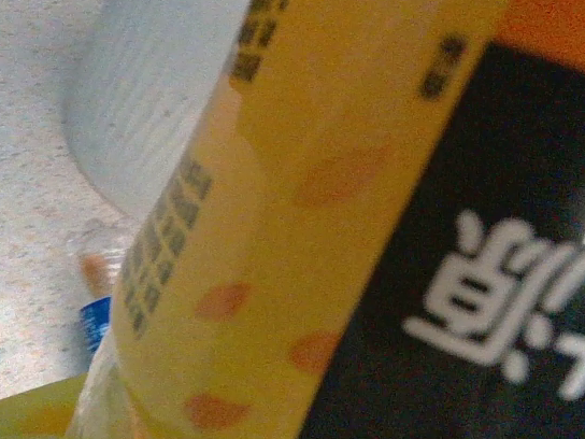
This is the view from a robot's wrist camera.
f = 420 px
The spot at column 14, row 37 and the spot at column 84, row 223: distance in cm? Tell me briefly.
About 20.1 cm apart.

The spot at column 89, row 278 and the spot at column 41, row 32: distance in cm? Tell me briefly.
About 26.5 cm apart.

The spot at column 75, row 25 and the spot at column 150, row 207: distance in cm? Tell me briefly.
About 24.3 cm apart.

